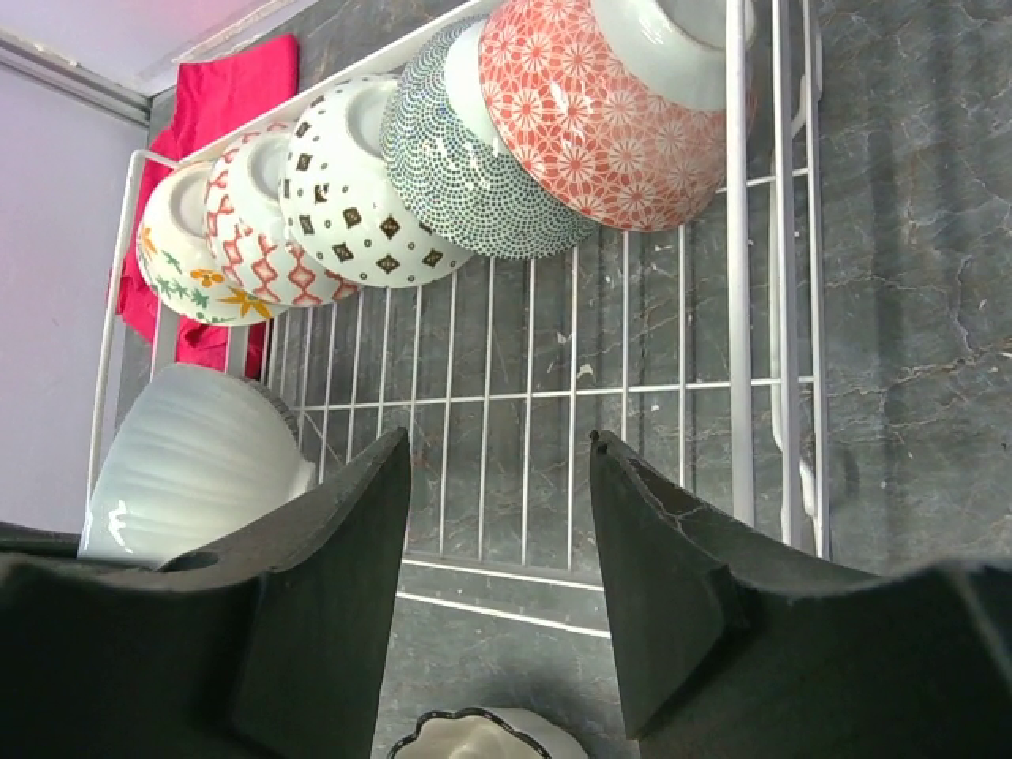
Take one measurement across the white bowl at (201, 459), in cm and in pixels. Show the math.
True span ≈ 8.0 cm
Opposite edges: (86, 515), (274, 408)
Span in the image = √((274 - 86)² + (515 - 408)²) = 216 px
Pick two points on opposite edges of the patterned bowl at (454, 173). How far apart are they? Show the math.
True span ≈ 9.4 cm
Opposite edges: (416, 57), (522, 259)
Span in the image = √((522 - 416)² + (259 - 57)²) = 228 px
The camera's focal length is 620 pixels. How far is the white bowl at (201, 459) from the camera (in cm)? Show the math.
Depth = focal length × true span / span in the image = 620 × 8.0 / 216 = 23.0 cm
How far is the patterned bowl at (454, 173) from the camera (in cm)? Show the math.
Depth = focal length × true span / span in the image = 620 × 9.4 / 228 = 25.6 cm
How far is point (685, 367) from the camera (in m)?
0.309
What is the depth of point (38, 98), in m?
0.695
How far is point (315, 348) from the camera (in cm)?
48.7
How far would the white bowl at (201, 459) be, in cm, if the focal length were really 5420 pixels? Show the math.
Depth = focal length × true span / span in the image = 5420 × 8.0 / 216 = 200.7 cm
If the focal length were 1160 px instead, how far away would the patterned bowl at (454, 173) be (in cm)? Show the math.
Depth = focal length × true span / span in the image = 1160 × 9.4 / 228 = 47.8 cm
